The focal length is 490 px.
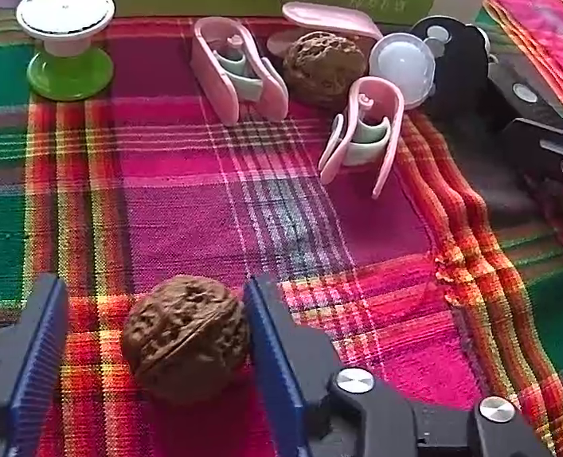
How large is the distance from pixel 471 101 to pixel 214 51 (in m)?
0.112

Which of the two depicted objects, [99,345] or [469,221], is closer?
[99,345]

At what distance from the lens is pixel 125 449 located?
0.340ft

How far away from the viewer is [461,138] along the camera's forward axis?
19.8cm

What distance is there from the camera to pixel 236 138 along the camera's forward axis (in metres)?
0.167

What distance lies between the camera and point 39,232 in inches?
5.05

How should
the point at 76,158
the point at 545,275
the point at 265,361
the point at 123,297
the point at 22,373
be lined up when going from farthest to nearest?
the point at 545,275 → the point at 76,158 → the point at 123,297 → the point at 265,361 → the point at 22,373

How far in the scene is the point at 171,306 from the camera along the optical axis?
107 millimetres

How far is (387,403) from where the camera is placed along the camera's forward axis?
81mm

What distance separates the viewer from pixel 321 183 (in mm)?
161

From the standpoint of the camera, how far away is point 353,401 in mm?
81

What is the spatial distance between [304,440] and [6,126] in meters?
0.138

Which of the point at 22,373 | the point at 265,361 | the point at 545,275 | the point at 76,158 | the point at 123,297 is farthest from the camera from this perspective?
the point at 545,275

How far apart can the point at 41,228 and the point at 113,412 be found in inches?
2.27

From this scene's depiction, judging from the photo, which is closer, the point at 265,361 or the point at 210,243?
the point at 265,361

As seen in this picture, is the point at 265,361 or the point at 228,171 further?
the point at 228,171

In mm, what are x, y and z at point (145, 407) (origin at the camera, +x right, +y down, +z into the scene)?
(-31, 44, 111)

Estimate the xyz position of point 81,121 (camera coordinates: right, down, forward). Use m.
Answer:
(-0.068, -0.036, 0.154)

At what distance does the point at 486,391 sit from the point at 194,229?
0.103m

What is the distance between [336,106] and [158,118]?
6.7cm

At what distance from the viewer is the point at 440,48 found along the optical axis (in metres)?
0.195

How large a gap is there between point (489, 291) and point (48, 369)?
0.440 ft

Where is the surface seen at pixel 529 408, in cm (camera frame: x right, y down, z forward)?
(8.2, 5.8, 13.6)
